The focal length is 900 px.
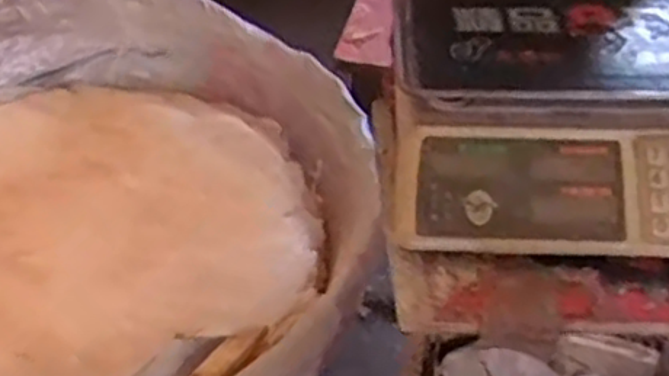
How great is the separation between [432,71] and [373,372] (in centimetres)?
62.0

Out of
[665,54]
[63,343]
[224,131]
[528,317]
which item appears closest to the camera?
[528,317]

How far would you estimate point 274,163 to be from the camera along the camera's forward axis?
116.0cm

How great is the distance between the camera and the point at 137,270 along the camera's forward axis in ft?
3.46

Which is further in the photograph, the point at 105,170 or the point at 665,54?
the point at 105,170

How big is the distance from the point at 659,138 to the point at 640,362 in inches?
19.73

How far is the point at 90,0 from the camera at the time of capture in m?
1.28

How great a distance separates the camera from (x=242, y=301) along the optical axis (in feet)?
3.34

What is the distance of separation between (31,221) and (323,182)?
0.37m

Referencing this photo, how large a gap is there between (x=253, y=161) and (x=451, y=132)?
44.8 centimetres

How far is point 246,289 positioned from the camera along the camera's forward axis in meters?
1.03

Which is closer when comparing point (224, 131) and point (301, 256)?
point (301, 256)

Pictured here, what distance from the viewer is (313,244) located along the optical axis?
3.634 ft

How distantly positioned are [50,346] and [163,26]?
533 mm

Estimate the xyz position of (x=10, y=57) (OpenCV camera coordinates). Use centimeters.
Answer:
(-47.8, -19.3, 131.0)

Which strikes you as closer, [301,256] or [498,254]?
[498,254]

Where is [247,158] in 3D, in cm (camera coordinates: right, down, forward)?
(-11.4, -3.8, 117.1)

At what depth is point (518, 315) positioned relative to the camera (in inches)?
28.01

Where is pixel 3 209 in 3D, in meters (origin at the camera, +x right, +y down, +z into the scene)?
(-0.419, 0.028, 1.127)

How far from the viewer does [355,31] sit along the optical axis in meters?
1.24

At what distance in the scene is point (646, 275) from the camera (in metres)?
0.74

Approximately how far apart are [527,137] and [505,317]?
0.508 ft

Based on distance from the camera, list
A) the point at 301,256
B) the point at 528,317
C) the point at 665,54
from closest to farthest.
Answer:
the point at 528,317 < the point at 665,54 < the point at 301,256
